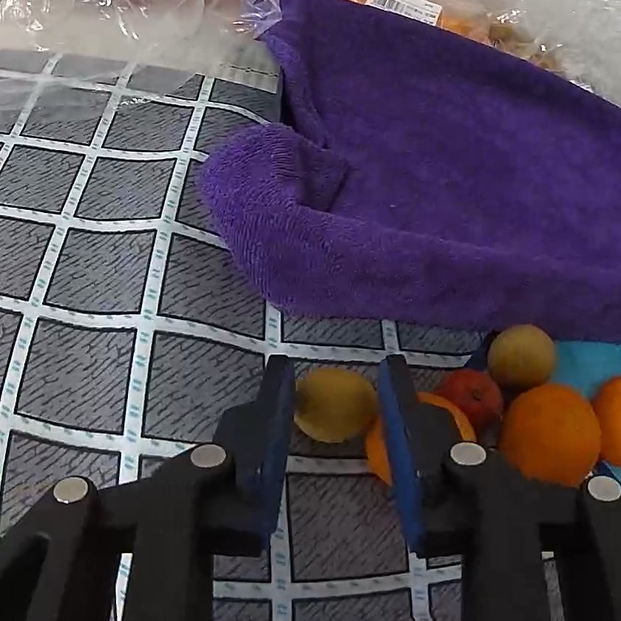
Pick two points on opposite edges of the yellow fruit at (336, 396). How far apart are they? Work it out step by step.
Physical size ≈ 2.3 cm
Opposite edges: (335, 444), (337, 367)
Apparent size = √((337 − 335)² + (444 − 367)²) = 77 px
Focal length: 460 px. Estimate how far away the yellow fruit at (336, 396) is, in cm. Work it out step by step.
Depth = focal length × physical size / apparent size = 460 × 2.3 / 77 = 13.7 cm
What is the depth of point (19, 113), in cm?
16.9
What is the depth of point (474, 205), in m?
0.217
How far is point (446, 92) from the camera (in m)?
0.287
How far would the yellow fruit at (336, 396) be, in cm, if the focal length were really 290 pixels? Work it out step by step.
Depth = focal length × physical size / apparent size = 290 × 2.3 / 77 = 8.7 cm
